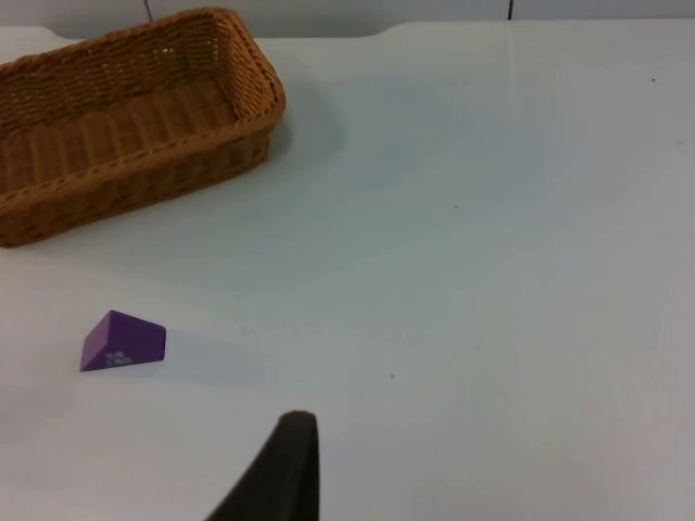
Going by the picture, should the basket at (126, 119) be shifted right or left to make it more off-centre?
[A] left
[B] right
A
Does the purple block at (122, 341) come before or after the image centre in a right-to-left scan?
[A] after
[B] before
A
